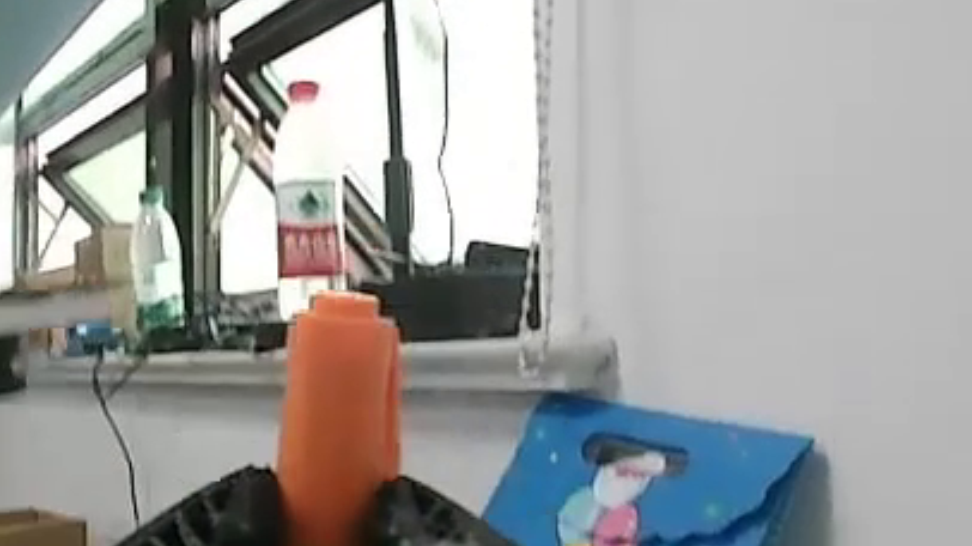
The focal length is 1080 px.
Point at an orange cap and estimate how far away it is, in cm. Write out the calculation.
Position in the image: (338, 444)
Edges: (279, 478), (379, 486)
Span in pixels = √((379 - 279)² + (486 - 478)²) = 100 px
Actual span ≈ 1.2 cm
Distance = focal length × actual span / span in pixels = 1080 × 1.2 / 100 = 13.0 cm
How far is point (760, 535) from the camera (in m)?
0.49
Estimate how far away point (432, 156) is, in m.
0.99
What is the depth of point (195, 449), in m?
1.09
